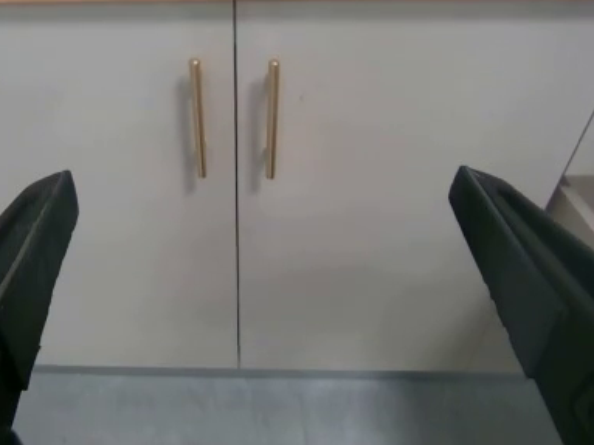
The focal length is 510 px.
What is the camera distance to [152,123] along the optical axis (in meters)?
0.489

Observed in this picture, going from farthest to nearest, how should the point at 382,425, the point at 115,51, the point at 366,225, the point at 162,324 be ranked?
the point at 382,425 → the point at 162,324 → the point at 366,225 → the point at 115,51

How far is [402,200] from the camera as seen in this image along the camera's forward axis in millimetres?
586

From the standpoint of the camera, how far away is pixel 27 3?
39.9cm

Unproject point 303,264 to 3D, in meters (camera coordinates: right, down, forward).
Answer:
(0.005, 0.053, 0.650)

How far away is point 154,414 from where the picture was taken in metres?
0.848

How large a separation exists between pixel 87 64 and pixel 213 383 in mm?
635

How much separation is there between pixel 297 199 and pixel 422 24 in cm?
22.1

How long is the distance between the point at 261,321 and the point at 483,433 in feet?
1.403

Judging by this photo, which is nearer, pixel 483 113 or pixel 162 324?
pixel 483 113

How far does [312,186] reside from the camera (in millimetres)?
563

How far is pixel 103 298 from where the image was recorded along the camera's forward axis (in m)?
0.667

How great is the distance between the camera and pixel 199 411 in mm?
861

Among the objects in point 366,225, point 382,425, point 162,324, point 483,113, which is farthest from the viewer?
point 382,425

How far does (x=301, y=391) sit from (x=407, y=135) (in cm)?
54.9

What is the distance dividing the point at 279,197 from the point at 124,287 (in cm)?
25.5

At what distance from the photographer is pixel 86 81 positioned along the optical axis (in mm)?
452

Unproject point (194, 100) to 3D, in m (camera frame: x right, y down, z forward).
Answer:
(-0.092, -0.109, 0.442)

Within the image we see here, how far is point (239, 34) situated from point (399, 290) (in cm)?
40.6

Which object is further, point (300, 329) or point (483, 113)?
point (300, 329)

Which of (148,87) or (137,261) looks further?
(137,261)

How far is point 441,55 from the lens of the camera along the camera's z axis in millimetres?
467

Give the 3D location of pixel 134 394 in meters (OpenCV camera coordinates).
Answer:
(-0.289, 0.305, 0.870)
